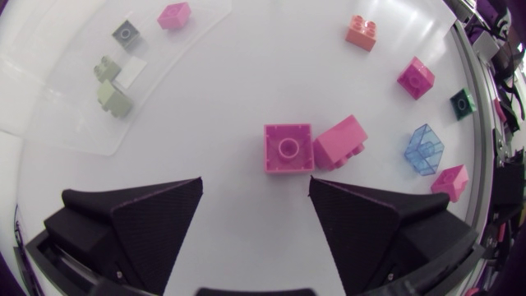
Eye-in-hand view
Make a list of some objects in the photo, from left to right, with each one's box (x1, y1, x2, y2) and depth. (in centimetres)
- light green toy brick: [94, 56, 122, 83]; 16.8 cm
- light green toy brick: [97, 80, 132, 118]; 13.6 cm
- light green toy brick: [113, 20, 140, 49]; 18.0 cm
- pink toy brick: [157, 2, 191, 30]; 17.2 cm
- pink toy brick: [265, 124, 314, 173]; 12.1 cm
- pink toy brick: [313, 115, 367, 170]; 10.5 cm
- pink toy brick: [346, 15, 376, 52]; 14.7 cm

